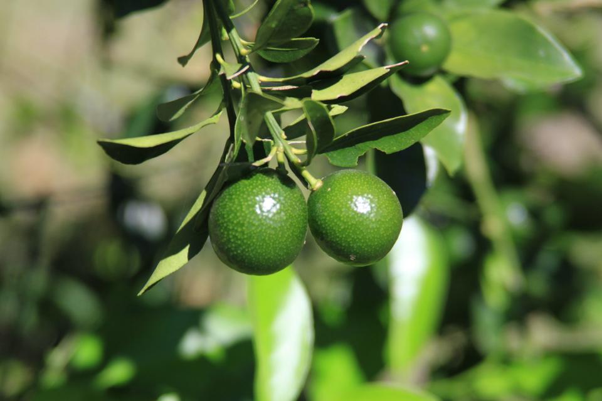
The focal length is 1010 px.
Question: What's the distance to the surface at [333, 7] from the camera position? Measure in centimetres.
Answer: Approximately 31 centimetres.

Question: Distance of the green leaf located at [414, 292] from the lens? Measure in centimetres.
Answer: Somewhere near 41 centimetres.

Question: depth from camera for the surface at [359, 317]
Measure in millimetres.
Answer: 420 millimetres or so.

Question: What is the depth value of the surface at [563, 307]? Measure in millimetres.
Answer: I'd say 556 millimetres.

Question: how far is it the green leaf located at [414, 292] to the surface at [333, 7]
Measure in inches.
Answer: The distance is about 6 inches.

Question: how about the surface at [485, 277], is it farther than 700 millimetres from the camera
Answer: nope

